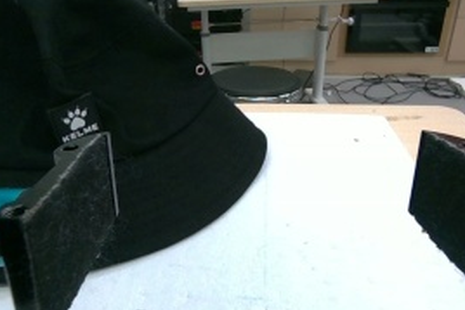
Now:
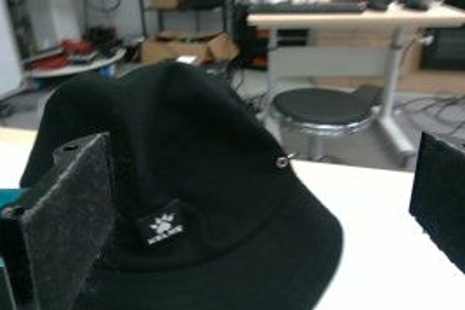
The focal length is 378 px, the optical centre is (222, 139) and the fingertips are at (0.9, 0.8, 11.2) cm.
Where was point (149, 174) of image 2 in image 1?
[56, 63]
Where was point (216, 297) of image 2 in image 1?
[138, 190]
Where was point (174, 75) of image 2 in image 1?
out of view
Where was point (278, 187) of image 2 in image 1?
[197, 94]
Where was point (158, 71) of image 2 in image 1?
out of view
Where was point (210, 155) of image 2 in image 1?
[126, 61]
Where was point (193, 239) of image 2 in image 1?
[111, 137]
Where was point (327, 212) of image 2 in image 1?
[248, 120]
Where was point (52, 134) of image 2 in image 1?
out of view
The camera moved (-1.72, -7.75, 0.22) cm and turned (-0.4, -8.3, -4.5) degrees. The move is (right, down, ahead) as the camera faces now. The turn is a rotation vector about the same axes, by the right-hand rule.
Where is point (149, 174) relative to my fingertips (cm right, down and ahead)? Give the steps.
Same point in image 1: (56, 63)
Lens distortion: small
With the camera's turn undone = (56, 63) rotated by (0.4, 8.3, 4.5) degrees = (124, 54)
Shift in y = 54 − 174 = -120 px
Pixels from centre = 54 − 139 = -85 px
Depth = (focal length × move down − pixels from centre × move ahead) / shift = (378 × (-7.75) − (-85) × 0.22) / (-120) = (-2929.5 − (-18.7)) / (-120) = -2910.8 / (-120) = 24.3 cm
Right of the camera = (x − centre x) × depth / focal length = (149 − 222) × 24.3 / 378 = -4.7 cm
Down from the camera = (y − centre y) × depth / focal length = (174 − 139) × 24.3 / 378 = 2.2 cm
From the fingertips = (right, down, depth) − fingertips = (-4.7, 2.2, 24.3) − (0.9, 0.8, 11.2) = (-5.6, 1.4, 13.1) cm
If I closed now, would that point be between the fingertips? no
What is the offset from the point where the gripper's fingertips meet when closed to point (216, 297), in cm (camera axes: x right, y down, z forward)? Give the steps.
Same point in image 1: (138, 190)
Lens distortion: small
With the camera's turn undone = (138, 190) rotated by (0.4, 8.3, 4.5) degrees = (191, 182)
Shift in y = 182 − 297 = -115 px
Pixels from centre = 182 − 139 = 43 px
Depth = (focal length × move down − pixels from centre × move ahead) / shift = (378 × (-7.75) − 43 × 0.22) / (-115) = (-2929.5 − 9.46) / (-115) = -2938.96 / (-115) = 25.6 cm
Right of the camera = (x − centre x) × depth / focal length = (216 − 222) × 25.6 / 378 = -0.4 cm
Down from the camera = (y − centre y) × depth / focal length = (297 − 139) × 25.6 / 378 = 10.7 cm
From the fingertips = (right, down, depth) − fingertips = (-0.4, 10.7, 25.6) − (0.9, 0.8, 11.2) = (-1.3, 9.9, 14.4) cm
If I closed now, would that point be between the fingertips? no
